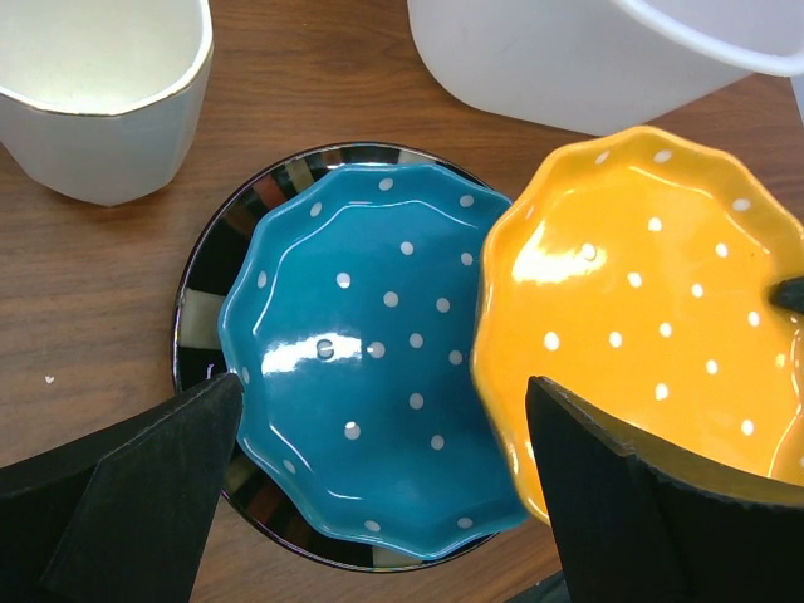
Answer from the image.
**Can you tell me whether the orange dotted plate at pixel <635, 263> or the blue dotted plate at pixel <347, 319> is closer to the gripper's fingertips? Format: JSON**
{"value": "blue dotted plate"}

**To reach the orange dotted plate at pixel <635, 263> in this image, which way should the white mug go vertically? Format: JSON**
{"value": "down"}

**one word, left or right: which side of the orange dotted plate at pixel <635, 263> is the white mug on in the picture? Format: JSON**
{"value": "left"}

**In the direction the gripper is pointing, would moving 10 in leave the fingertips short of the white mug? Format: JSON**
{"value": false}

